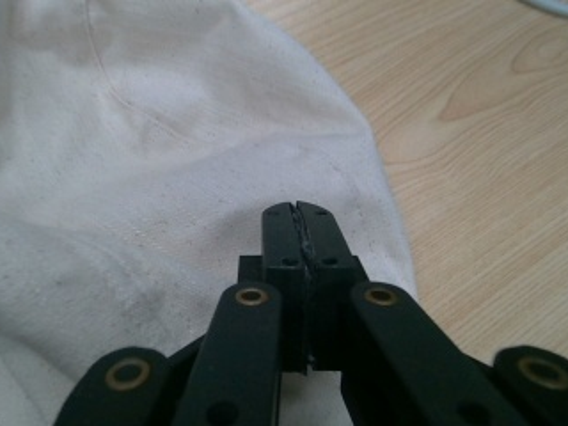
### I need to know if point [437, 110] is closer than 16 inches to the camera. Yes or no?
Yes

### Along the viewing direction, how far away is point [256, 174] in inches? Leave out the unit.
6.5

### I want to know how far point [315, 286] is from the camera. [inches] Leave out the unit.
3.2

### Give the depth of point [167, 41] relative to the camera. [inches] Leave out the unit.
7.1

